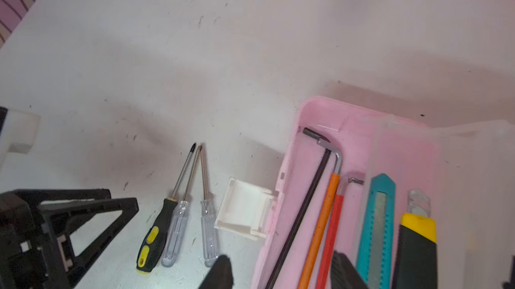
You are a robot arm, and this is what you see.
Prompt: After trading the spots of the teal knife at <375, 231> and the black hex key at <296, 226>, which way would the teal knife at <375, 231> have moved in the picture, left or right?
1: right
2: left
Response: 2

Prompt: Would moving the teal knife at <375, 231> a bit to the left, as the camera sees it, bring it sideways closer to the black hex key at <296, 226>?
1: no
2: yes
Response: 2

